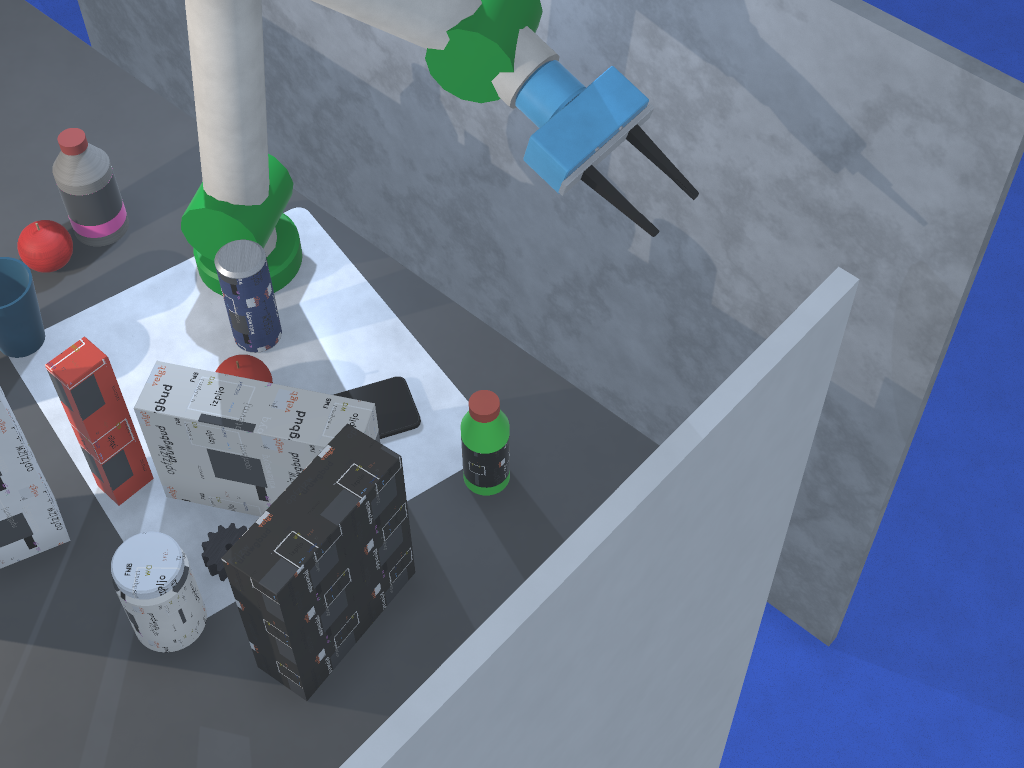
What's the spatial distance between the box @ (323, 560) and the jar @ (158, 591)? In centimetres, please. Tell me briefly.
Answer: They're about 17 cm apart.
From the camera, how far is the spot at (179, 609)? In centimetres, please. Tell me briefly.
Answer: Roughly 134 cm.
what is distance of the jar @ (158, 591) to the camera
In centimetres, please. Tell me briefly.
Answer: It's roughly 130 cm from the lens.
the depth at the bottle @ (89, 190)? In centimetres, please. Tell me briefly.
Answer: Maybe 163 cm.
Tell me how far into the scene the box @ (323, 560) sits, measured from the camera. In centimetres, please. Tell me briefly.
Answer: About 124 cm.
